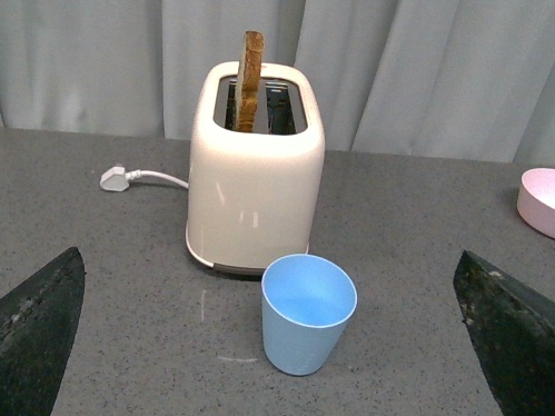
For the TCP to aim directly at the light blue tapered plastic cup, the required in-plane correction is 0.067 m right and 0.226 m down.
